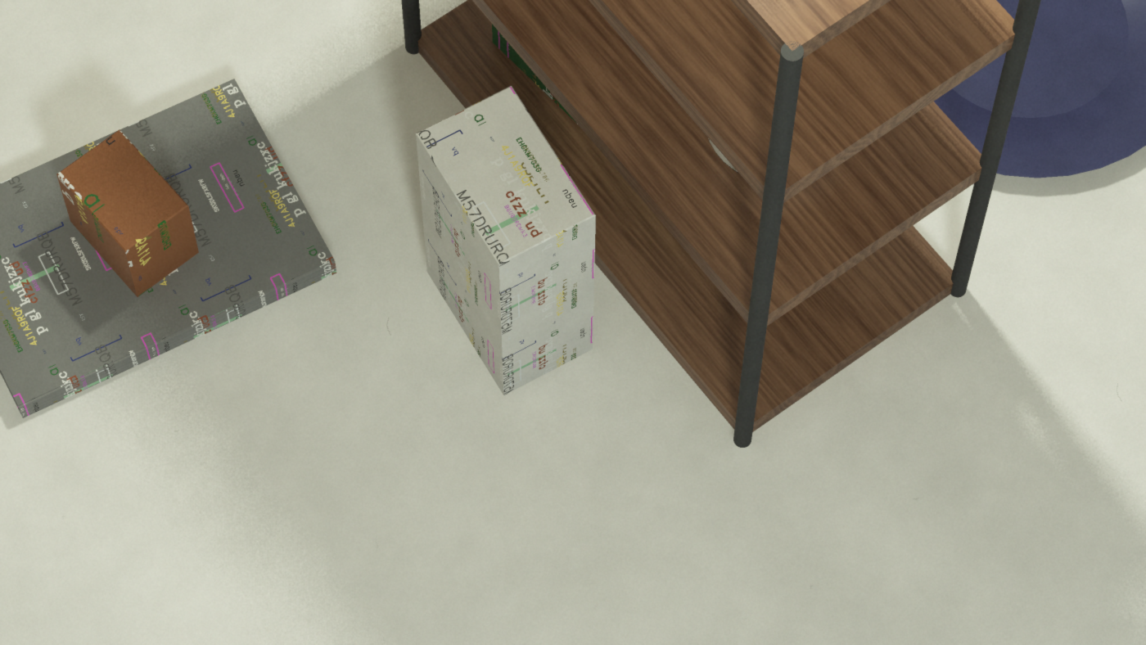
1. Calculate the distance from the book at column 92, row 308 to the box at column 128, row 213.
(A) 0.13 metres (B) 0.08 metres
B
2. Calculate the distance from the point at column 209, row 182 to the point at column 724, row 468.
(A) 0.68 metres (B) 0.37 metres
B
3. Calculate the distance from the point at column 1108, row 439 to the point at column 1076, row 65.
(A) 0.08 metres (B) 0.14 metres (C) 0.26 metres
C
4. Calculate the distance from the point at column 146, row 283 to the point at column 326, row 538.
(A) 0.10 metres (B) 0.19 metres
B
